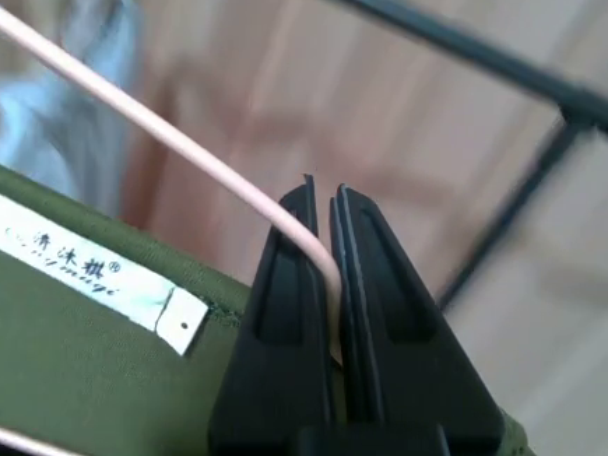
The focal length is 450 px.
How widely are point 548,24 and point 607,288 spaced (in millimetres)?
467

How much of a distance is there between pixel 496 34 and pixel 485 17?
25mm

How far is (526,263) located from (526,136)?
22.9 cm

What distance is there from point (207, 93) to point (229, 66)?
4.8cm

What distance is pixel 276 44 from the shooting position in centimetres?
55.7

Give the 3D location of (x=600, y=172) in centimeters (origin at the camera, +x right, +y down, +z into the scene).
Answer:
(41.9, -7.8, 65.0)

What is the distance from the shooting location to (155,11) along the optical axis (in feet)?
1.768

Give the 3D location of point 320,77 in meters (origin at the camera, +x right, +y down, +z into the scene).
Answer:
(0.021, -0.191, 0.578)

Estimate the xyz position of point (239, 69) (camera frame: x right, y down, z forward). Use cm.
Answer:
(-8.2, -20.3, 57.6)

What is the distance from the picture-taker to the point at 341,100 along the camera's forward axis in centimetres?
59.4

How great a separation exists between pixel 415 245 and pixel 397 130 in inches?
7.90

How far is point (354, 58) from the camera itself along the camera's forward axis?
0.562 m

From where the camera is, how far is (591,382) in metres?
0.902

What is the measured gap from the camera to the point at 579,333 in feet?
2.733

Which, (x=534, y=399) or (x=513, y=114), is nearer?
(x=513, y=114)

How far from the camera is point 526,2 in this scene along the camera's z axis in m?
0.518

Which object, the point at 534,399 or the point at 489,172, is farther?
the point at 534,399

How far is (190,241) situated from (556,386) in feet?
2.518

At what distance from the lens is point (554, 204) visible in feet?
2.246

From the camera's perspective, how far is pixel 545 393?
3.054 feet
